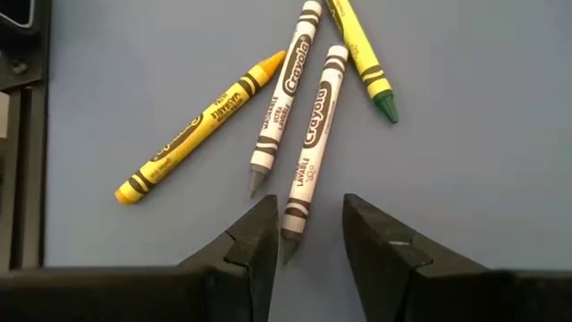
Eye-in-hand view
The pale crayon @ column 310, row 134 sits 11.4 cm from the camera.
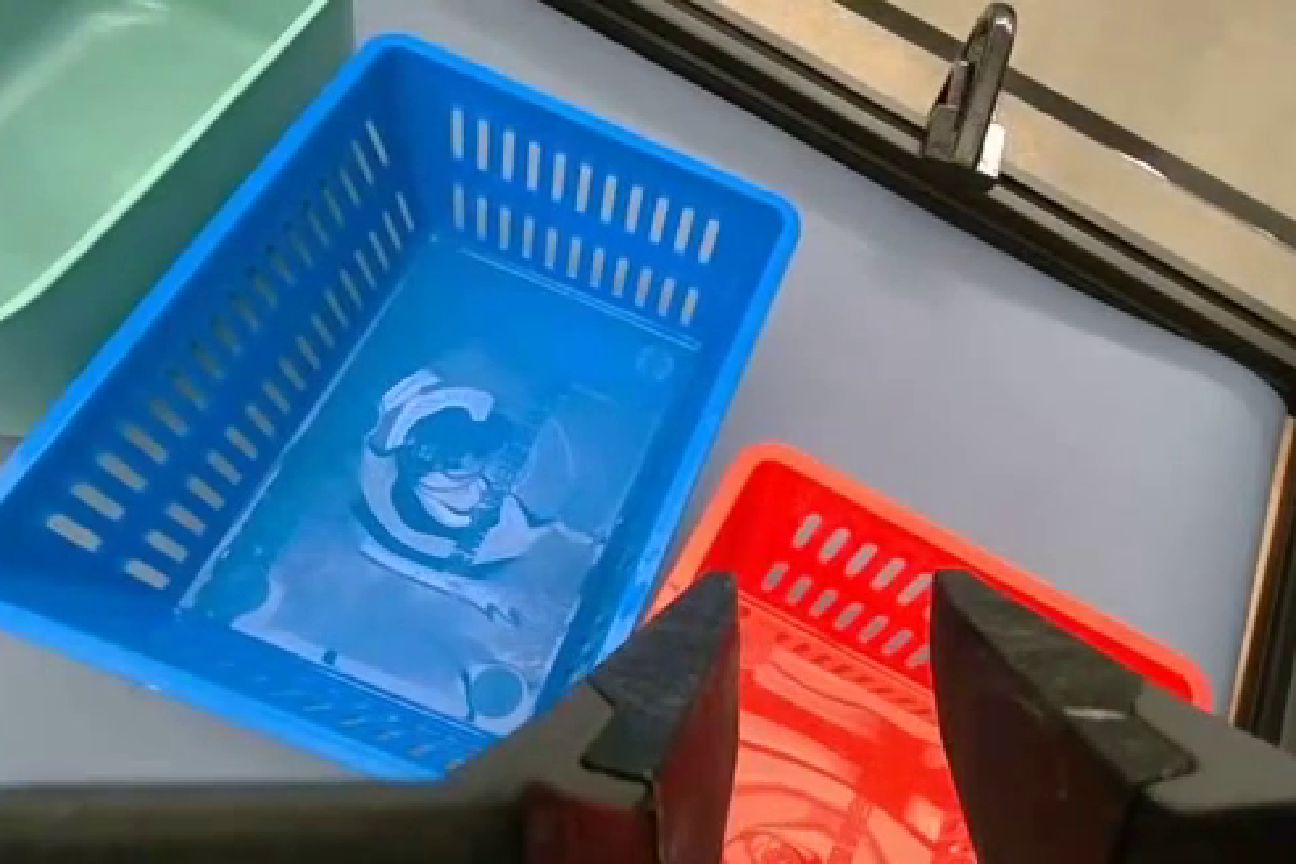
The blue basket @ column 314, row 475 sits 21.3 cm from the camera.
